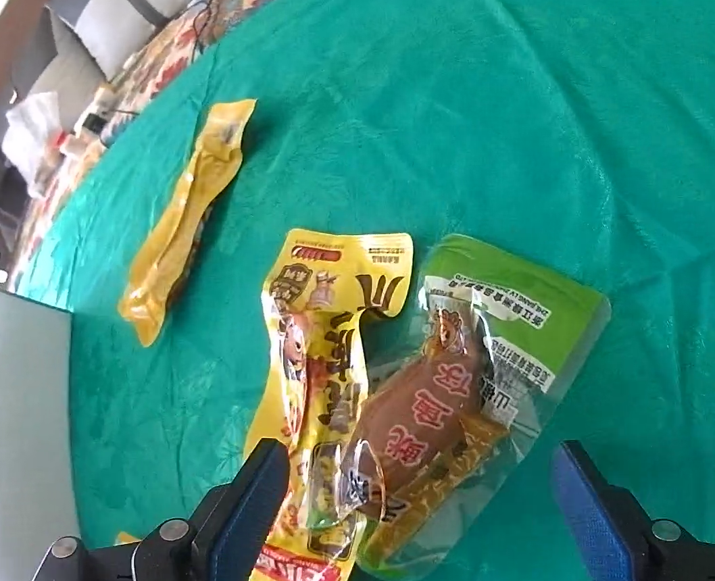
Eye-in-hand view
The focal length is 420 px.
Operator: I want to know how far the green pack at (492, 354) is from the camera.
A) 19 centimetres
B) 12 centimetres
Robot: B) 12 centimetres
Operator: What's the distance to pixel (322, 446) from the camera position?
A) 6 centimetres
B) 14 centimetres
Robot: B) 14 centimetres
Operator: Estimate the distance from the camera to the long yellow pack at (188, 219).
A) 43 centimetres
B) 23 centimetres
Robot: B) 23 centimetres
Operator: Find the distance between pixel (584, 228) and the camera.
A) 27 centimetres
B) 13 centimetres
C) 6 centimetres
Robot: B) 13 centimetres
